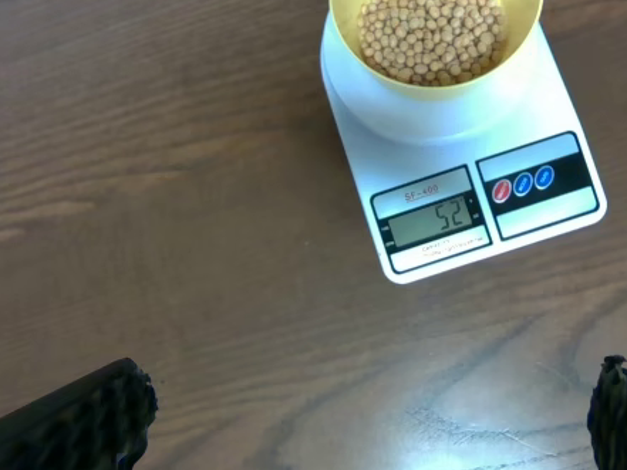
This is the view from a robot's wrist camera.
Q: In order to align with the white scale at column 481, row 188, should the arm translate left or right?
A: right
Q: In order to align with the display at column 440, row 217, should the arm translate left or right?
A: right
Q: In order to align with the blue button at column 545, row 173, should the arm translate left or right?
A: right
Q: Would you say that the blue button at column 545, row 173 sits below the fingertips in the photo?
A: no
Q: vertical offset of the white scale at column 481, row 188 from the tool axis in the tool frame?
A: 3.5 cm down
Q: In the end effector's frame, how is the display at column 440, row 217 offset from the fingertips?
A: 4.2 cm right; 5.3 cm down; 20.7 cm forward
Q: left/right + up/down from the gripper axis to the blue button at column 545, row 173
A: 11.0 cm right; 2.6 cm down
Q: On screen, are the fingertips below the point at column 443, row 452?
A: no
